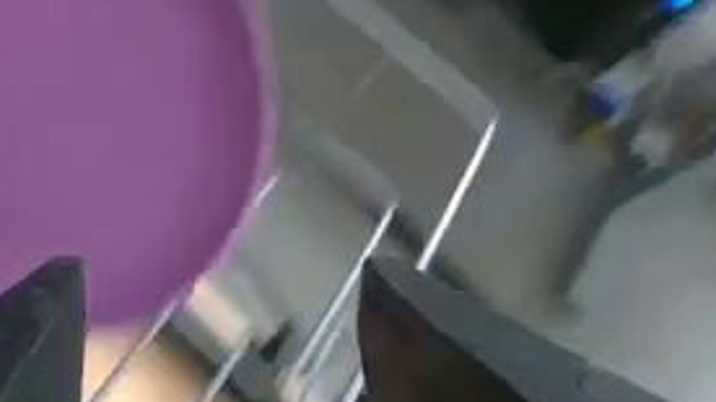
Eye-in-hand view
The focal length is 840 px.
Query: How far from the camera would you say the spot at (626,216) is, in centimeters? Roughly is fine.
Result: Approximately 231 cm.
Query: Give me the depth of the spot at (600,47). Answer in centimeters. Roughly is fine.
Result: It's about 243 cm away.
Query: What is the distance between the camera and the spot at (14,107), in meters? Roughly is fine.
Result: Close to 0.30 m.
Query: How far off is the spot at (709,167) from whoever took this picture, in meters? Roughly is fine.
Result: Approximately 2.07 m.
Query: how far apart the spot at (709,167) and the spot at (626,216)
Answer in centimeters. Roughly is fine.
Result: About 28 cm, straight-line.
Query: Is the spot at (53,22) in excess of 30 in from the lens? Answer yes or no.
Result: no
